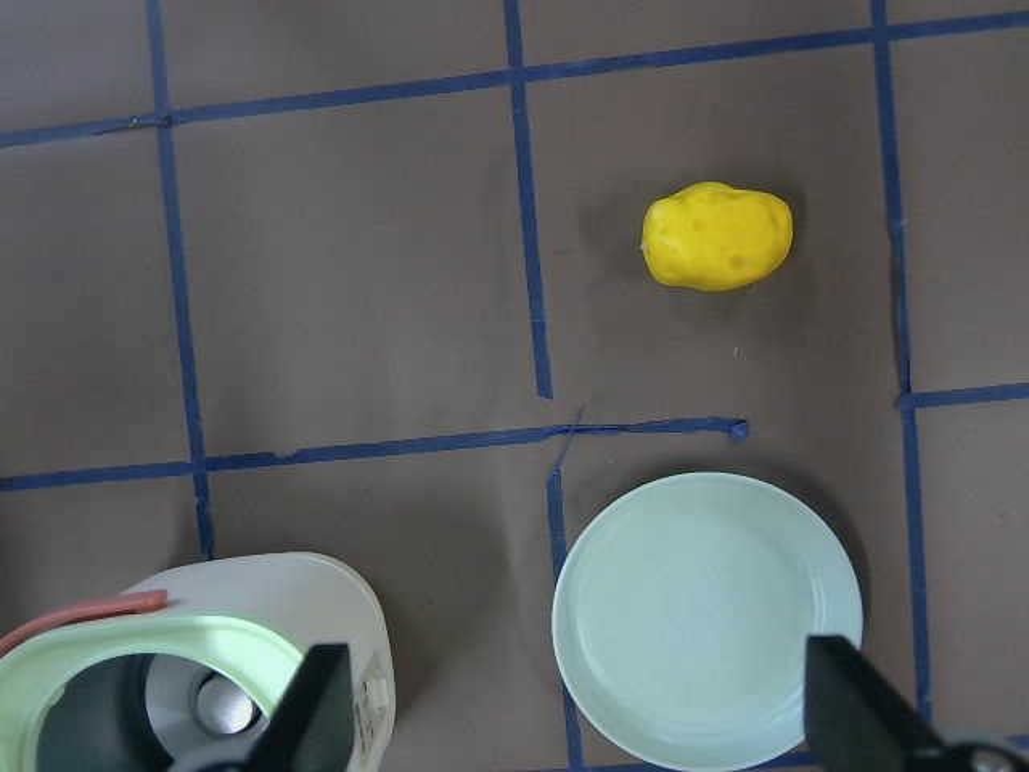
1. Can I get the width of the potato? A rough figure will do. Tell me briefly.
Probably around 9 cm.
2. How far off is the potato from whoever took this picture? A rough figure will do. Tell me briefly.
Close to 43 cm.
